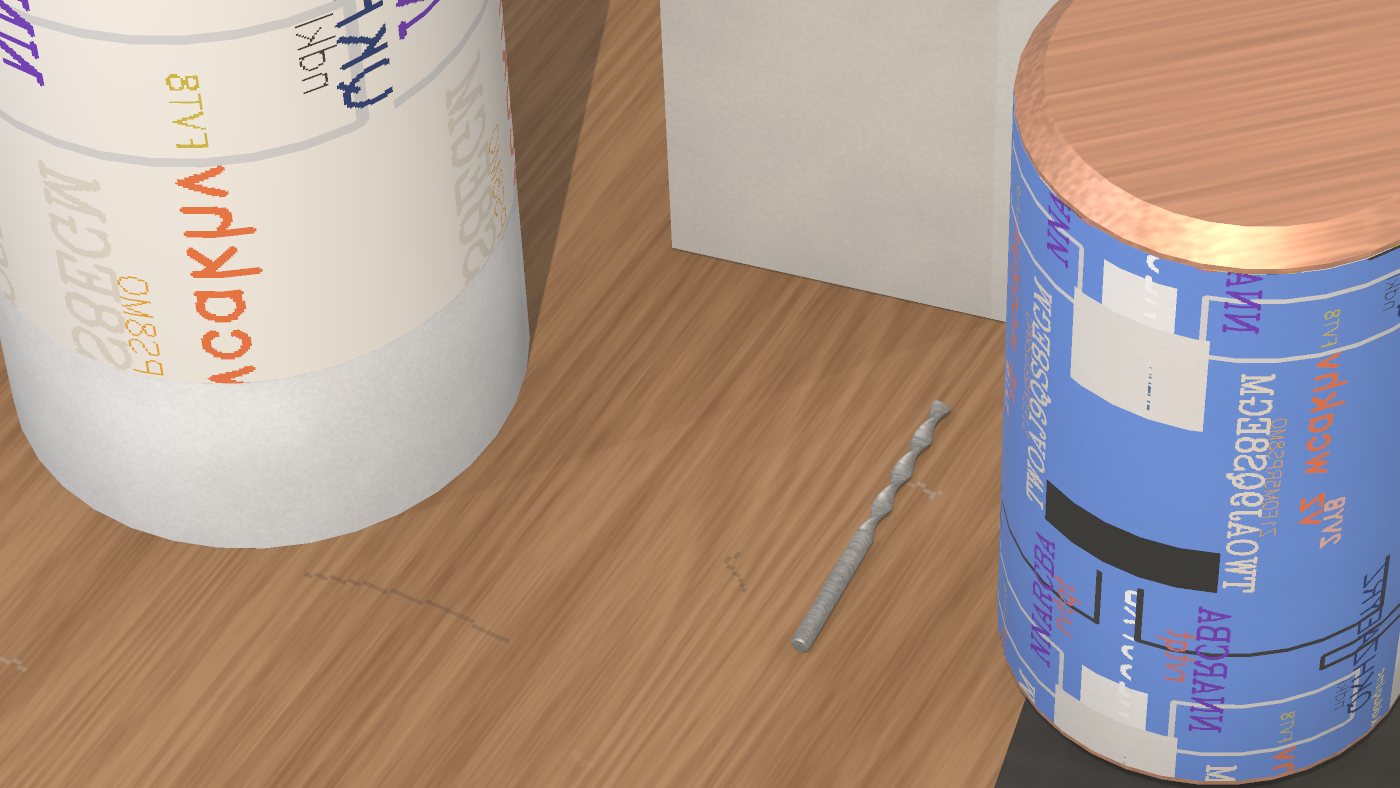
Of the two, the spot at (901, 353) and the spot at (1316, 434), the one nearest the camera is the spot at (1316, 434).
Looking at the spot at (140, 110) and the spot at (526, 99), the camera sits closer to the spot at (140, 110).
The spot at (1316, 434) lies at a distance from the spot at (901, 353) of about 13.8 cm.
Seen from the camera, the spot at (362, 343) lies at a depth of 69.3 cm.
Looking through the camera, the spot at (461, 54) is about 67.2 cm away.
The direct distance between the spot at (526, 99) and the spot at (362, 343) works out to 10.9 cm.
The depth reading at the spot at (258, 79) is 64.5 cm.
